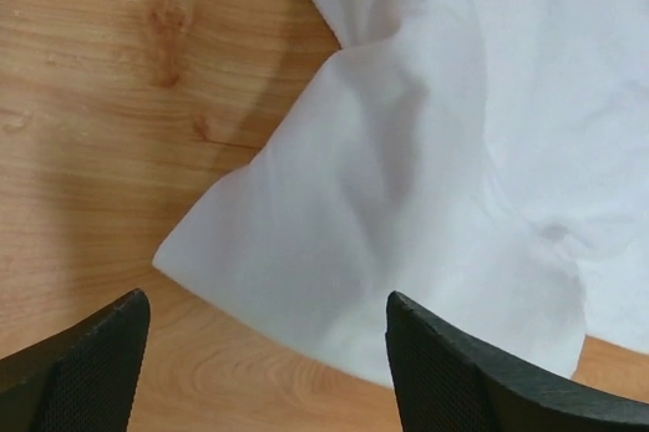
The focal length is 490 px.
The distance separating the white cloth at pixel column 361, row 208 from the fingertips is 5.4 cm.
